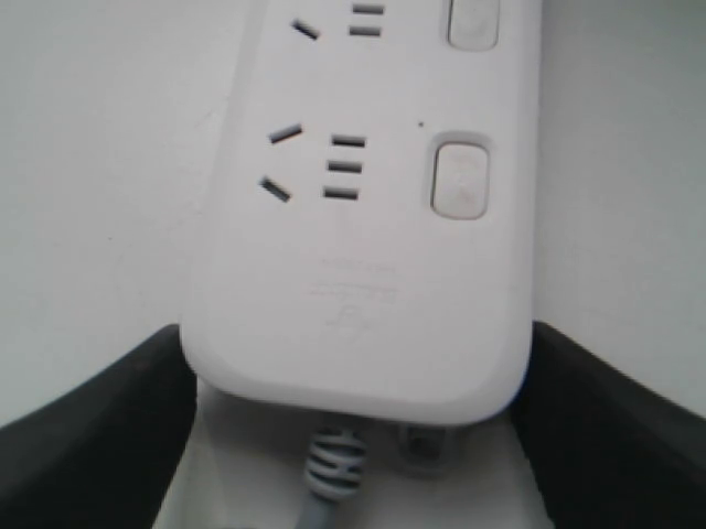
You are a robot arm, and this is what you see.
Gripper to the right of the switch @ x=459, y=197?
No.
quick one: in the image, would the switch go down or up to get to the power strip?
down
